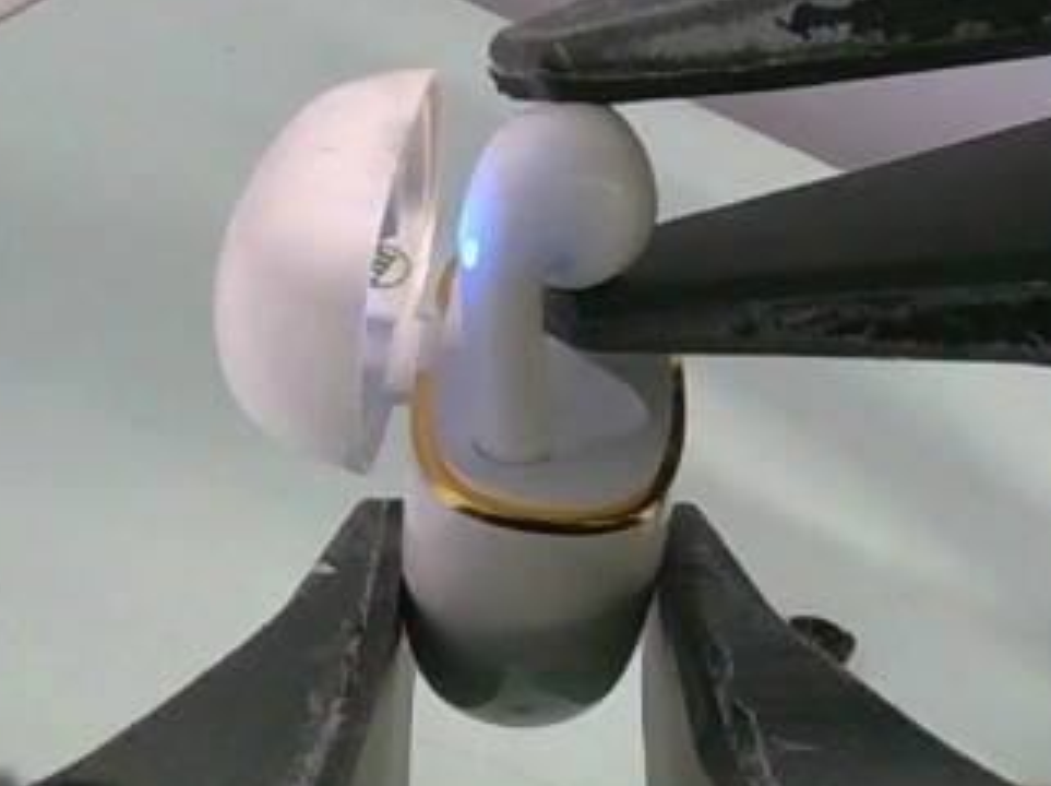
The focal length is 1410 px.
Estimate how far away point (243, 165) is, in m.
0.690
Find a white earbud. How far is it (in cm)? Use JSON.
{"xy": [564, 175], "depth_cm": 10.9}
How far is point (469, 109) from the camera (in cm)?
76.8
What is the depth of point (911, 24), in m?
0.104
